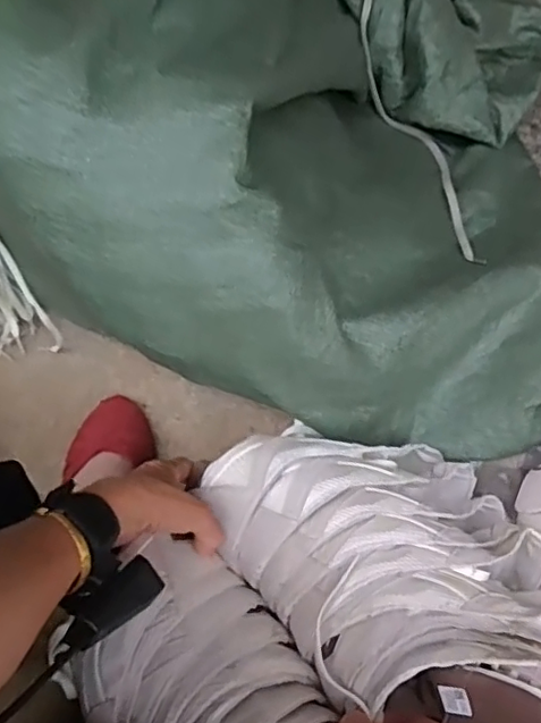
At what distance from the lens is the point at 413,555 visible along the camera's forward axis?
50.5 cm

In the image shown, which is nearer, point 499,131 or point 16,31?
point 16,31

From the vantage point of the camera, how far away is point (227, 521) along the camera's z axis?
1.809 ft

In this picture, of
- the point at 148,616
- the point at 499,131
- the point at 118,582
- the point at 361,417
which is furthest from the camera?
the point at 499,131

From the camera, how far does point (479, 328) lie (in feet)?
2.158

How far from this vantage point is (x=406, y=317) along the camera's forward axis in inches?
24.21

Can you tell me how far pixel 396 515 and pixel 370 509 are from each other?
0.022m

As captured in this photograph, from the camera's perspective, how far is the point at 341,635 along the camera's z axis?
1.606 ft

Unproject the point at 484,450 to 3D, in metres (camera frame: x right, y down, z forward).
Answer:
(0.205, 0.086, 0.623)

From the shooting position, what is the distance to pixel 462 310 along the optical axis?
2.063 feet

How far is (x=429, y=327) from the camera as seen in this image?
2.036ft

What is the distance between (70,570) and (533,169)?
710 mm

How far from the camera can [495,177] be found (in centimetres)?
80.2

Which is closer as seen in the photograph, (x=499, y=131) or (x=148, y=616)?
(x=148, y=616)

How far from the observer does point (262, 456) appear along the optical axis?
556mm

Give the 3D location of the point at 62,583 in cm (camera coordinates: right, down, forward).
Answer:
(-12.1, 13.2, 39.2)

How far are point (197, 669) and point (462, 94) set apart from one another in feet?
2.131

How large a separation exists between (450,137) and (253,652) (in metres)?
0.631

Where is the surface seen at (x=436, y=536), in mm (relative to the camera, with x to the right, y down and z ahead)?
(135, 142, 520)

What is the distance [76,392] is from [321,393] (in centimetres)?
32.4

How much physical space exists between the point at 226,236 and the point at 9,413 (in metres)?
0.396

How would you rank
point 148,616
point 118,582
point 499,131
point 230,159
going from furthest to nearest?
point 499,131
point 230,159
point 148,616
point 118,582

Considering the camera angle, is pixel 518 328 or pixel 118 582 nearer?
pixel 118 582
